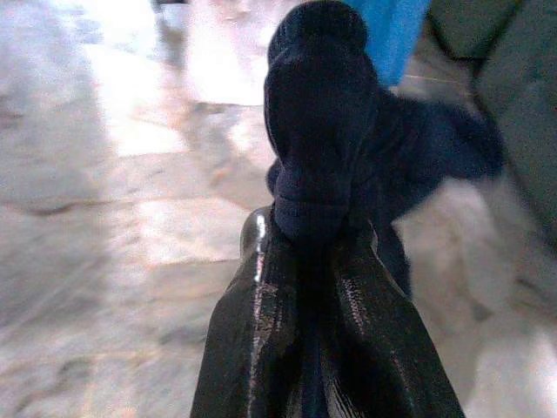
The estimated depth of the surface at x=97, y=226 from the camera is 767 millimetres.
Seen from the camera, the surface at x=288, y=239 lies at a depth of 75 millimetres.
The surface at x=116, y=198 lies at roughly 795 millimetres from the camera.
